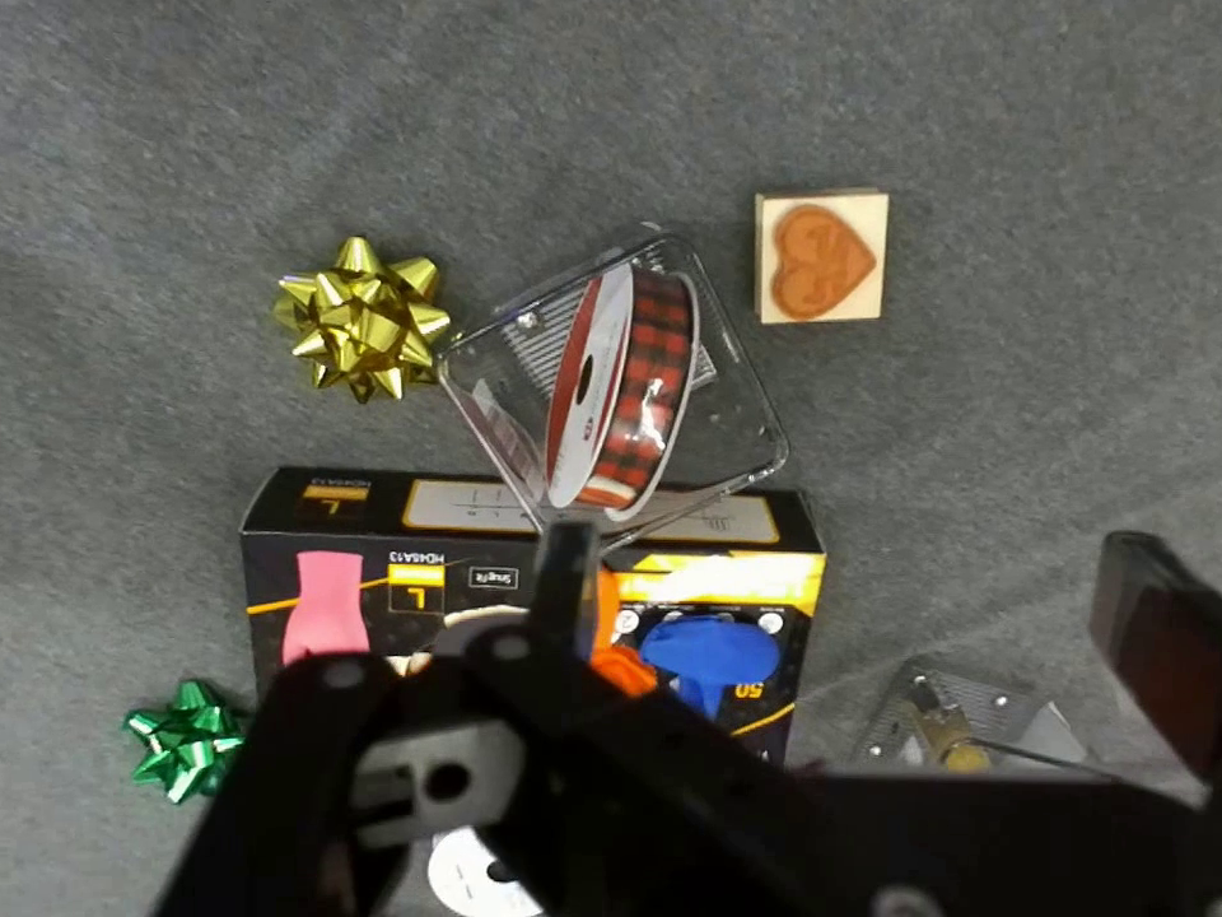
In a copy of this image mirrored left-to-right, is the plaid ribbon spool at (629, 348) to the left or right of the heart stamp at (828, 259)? Right
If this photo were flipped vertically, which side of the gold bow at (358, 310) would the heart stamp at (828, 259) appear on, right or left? Right
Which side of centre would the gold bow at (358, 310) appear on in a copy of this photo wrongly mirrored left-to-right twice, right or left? Left
